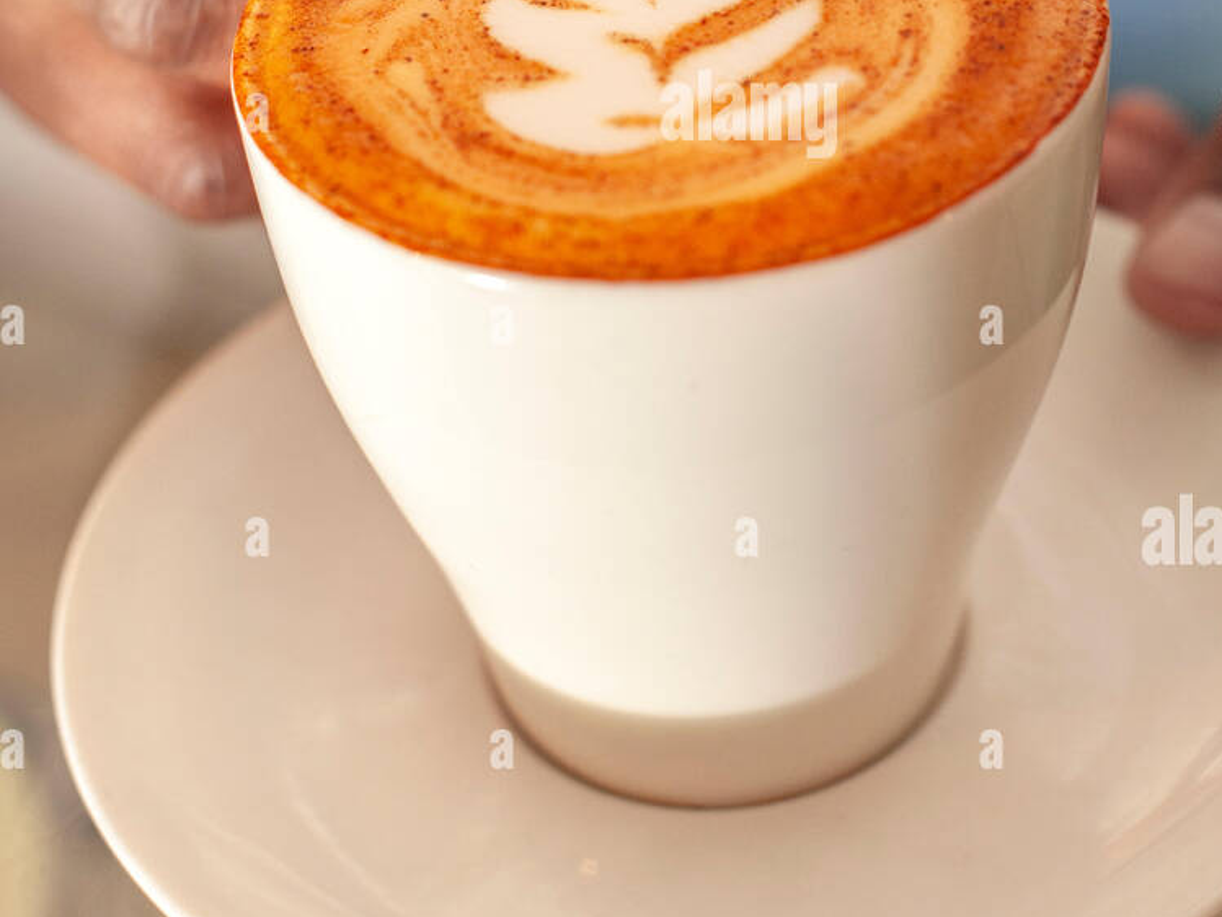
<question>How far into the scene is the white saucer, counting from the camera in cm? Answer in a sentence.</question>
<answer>The camera sees the white saucer at a depth of 30.0 centimetres.</answer>
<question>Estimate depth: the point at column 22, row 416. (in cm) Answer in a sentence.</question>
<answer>The camera sees the point at column 22, row 416 at a depth of 41.4 centimetres.</answer>
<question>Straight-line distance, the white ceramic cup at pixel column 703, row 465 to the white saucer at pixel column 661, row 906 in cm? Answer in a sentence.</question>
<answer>In the real scene, the white ceramic cup at pixel column 703, row 465 and the white saucer at pixel column 661, row 906 are separated by 5.3 centimetres, point to point.</answer>
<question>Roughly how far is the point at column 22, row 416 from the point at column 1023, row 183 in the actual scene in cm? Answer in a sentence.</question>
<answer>The distance separating the point at column 22, row 416 and the point at column 1023, row 183 is roughly 19.4 centimetres.</answer>
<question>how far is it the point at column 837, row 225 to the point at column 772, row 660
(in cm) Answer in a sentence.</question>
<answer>The real-world distance between the point at column 837, row 225 and the point at column 772, row 660 is approximately 6.2 centimetres.</answer>
